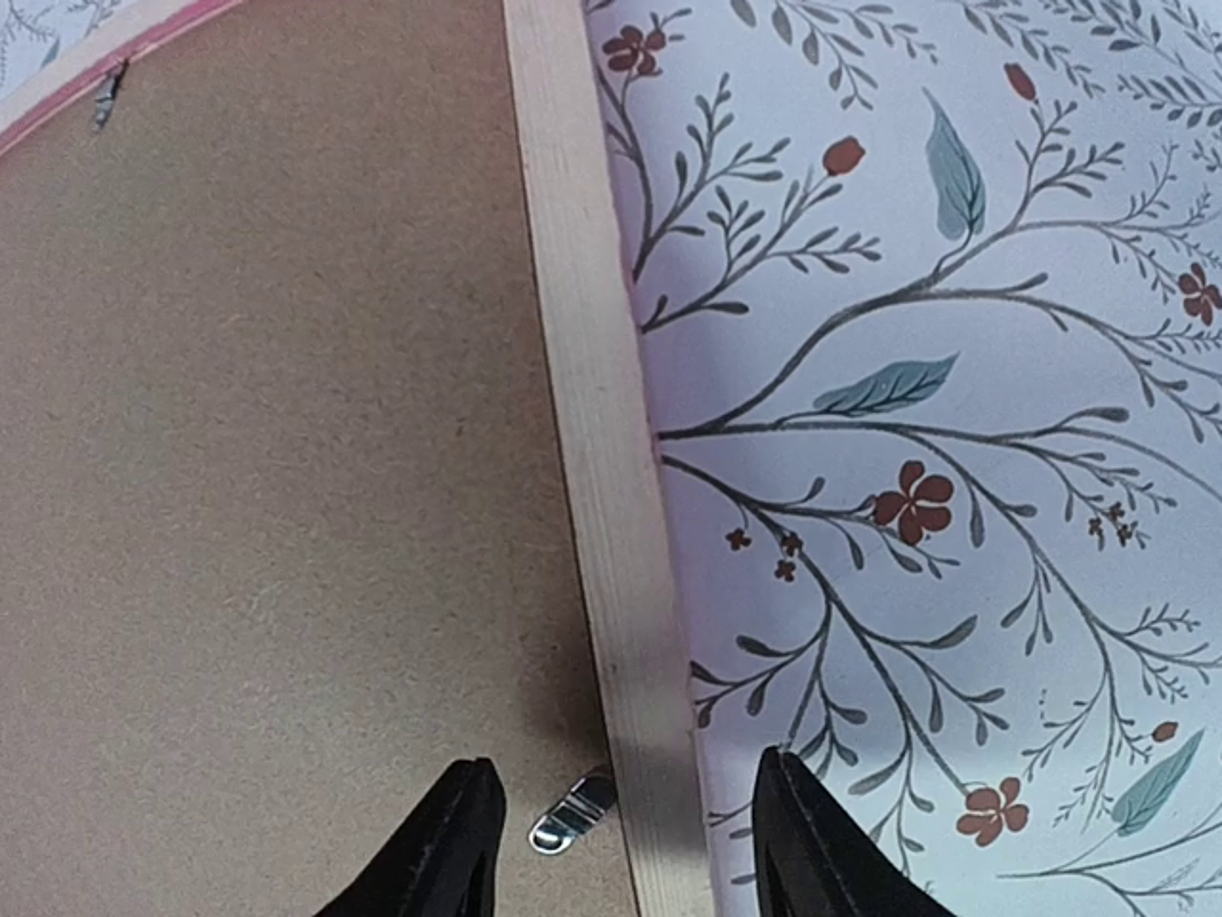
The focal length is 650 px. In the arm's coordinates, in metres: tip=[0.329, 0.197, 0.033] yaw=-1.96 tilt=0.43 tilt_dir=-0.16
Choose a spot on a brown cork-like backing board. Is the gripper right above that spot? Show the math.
Brown cork-like backing board: pixel (291, 591)
Spot straight below the gripper: (630, 754)
Gap right in the image ≈ -0.066 m
Gap up in the image ≈ 0.027 m
Image right, in the arm's axes = (cos(yaw), sin(yaw)) = (cos(-1.96), sin(-1.96)) = (-0.379, -0.925)
Image up, in the arm's axes = (-sin(yaw), cos(yaw)) = (0.925, -0.379)
Move = gap right × image right + gap up × image up = -0.066 × (-0.379, -0.925) + 0.027 × (0.925, -0.379) = (0.050, 0.051) m
Target = tip + move = (0.329, 0.197) + (0.050, 0.051) = (0.379, 0.248) m
Distance to move = √(0.050² + 0.051²) = 0.071 m
Lined up (within 0.02 m)? 0.071 ≥ 0.02, so no
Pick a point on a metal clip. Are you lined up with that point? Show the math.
Metal clip: pixel (587, 803)
Spot straight below the gripper: (630, 754)
Gap right in the image ≈ -0.010 m
Gap up in the image ≈ -0.014 m
Image right, in the arm's axes = (cos(yaw), sin(yaw)) = (cos(-1.96), sin(-1.96)) = (-0.379, -0.925)
Image up, in the arm's axes = (-sin(yaw), cos(yaw)) = (0.925, -0.379)
Move = gap right × image right + gap up × image up = -0.010 × (-0.379, -0.925) + (-0.014) × (0.925, -0.379) = (-0.009, 0.015) m
Target = tip + move = (0.329, 0.197) + (-0.009, 0.015) = (0.320, 0.212) m
Distance to move = √((-0.009)² + 0.015²) = 0.017 m
Lined up (within 0.02 m)? 0.017 < 0.02, so yes
